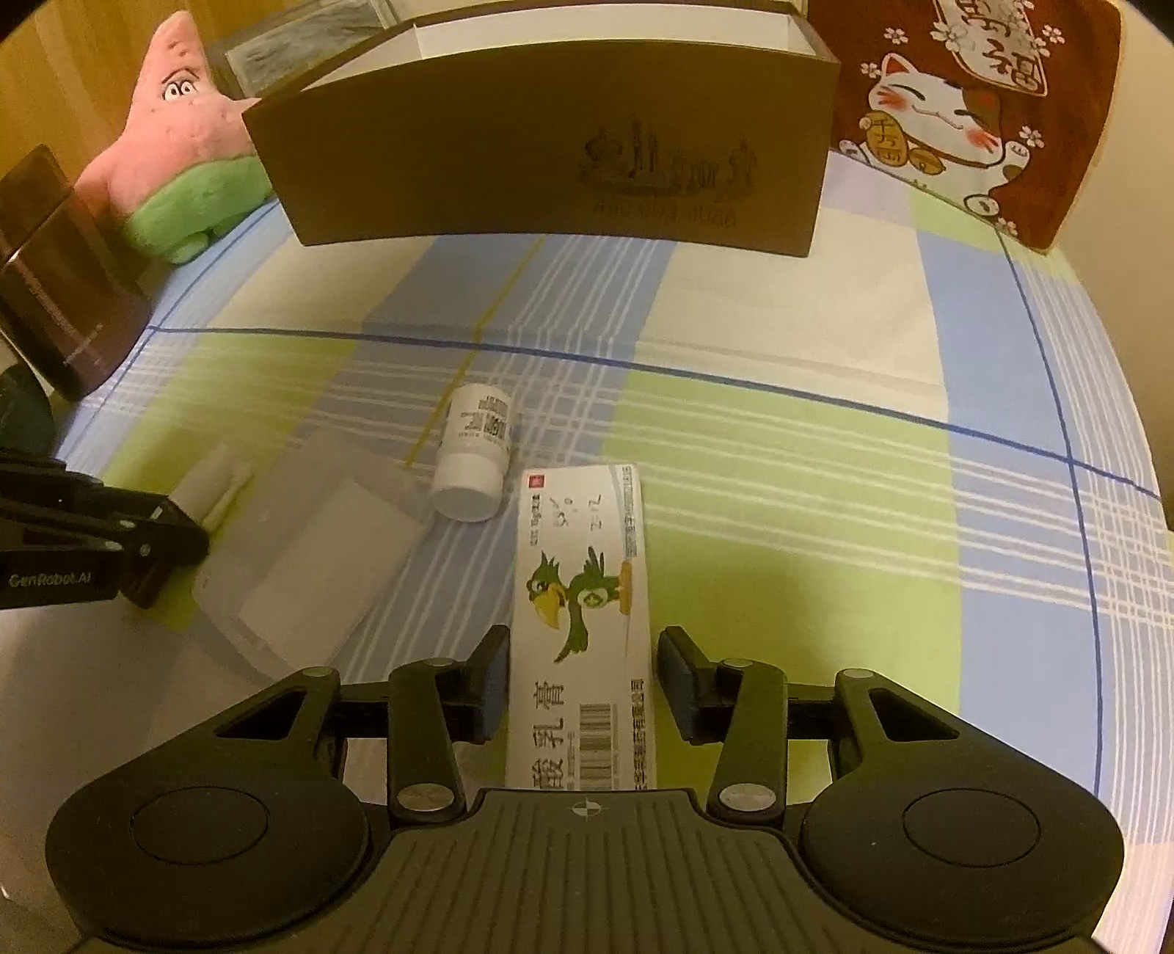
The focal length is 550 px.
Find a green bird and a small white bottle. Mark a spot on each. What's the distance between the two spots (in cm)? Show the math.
Green bird: pixel (579, 587), depth ~ 14.1 cm
Small white bottle: pixel (475, 458), depth ~ 19.0 cm
Offset in the image plane ~ 5.3 cm
Depth offset = 19.0 - 14.1 = 4.9 cm
Distance = sqrt(offset in the image plane**2 + depth offset**2) = sqrt(5.3**2 + 4.9**2) = 7.2 cm
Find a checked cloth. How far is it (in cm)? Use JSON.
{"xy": [807, 478], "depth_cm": 20.1}
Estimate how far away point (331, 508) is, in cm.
21.4
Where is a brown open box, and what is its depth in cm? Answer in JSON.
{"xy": [543, 147], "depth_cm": 24.2}
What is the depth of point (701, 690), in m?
0.098
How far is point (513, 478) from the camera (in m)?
0.214
